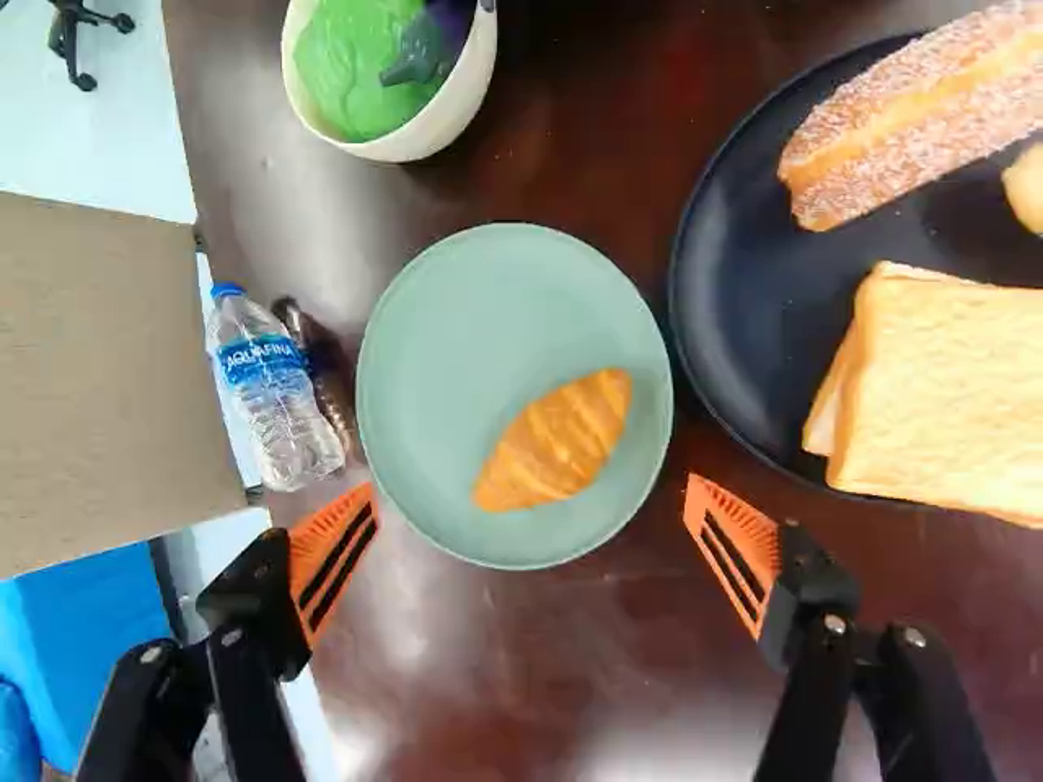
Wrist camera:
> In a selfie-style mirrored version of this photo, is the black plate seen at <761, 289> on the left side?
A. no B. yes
B.
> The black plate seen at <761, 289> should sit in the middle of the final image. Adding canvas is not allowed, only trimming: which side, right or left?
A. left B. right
A.
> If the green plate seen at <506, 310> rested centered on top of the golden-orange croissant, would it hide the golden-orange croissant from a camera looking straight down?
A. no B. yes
B.
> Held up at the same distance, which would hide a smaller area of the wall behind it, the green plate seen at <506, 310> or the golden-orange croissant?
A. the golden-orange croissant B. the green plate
A.
